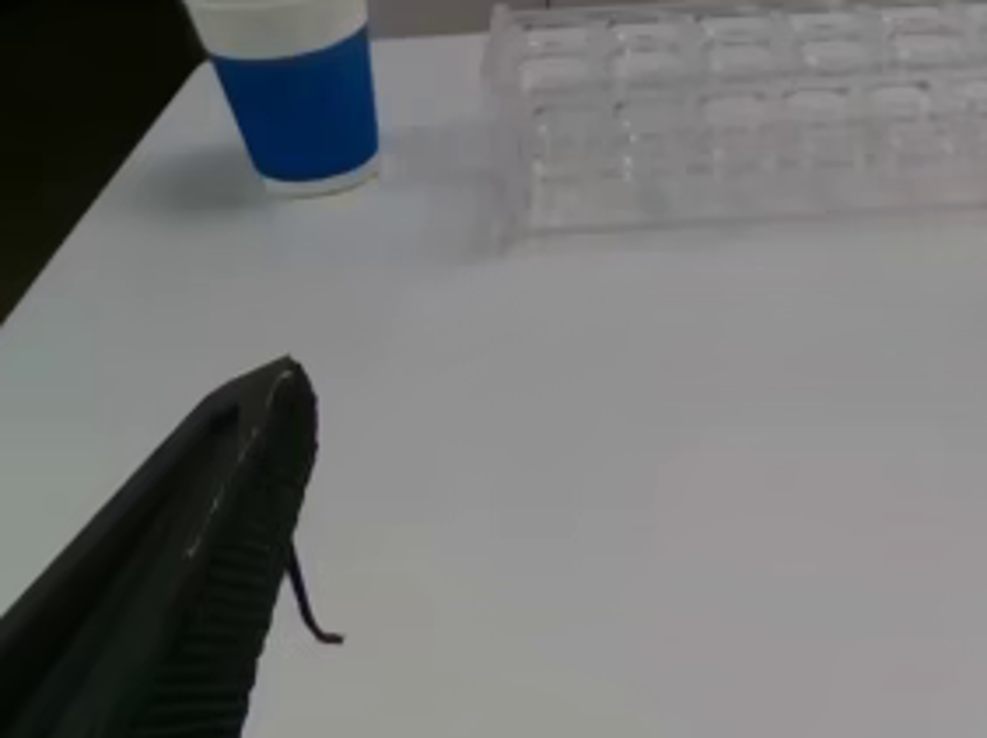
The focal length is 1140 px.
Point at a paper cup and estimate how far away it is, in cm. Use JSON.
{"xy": [288, 43], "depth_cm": 47.1}
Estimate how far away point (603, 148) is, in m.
0.462
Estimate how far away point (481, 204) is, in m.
0.503
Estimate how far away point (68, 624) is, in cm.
8.3
